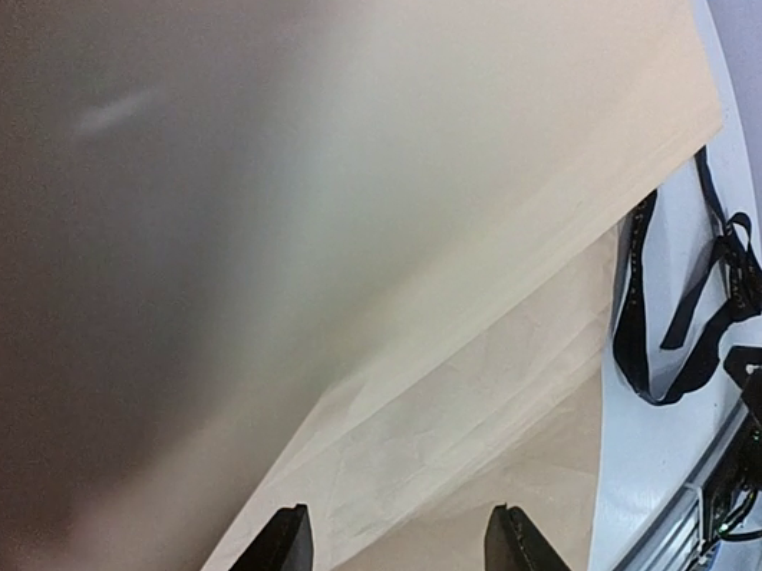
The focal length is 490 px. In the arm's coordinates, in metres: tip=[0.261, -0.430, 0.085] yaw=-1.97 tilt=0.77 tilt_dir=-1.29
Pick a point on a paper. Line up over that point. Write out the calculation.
Paper: at (432, 419)
Going straight down, the gripper lands at: (271, 435)
Gap right in the image: about 0.069 m
Gap up in the image: about -0.004 m
Image right, in the arm's axes = (cos(yaw), sin(yaw)) = (cos(-1.97), sin(-1.97)) = (-0.389, -0.921)
Image up, in the arm's axes = (-sin(yaw), cos(yaw)) = (0.921, -0.389)
Move = gap right * image right + gap up * image up = 0.069 * (-0.389, -0.921) + (-0.004) * (0.921, -0.389) = (-0.031, -0.062) m
Target = tip + move = (0.261, -0.430) + (-0.031, -0.062) = (0.230, -0.492) m
Distance to move = sqrt((-0.031)^2 + (-0.062)^2) = 0.069 m
Lined up before the move (within 0.02 m)? 0.069 >= 0.02, so no
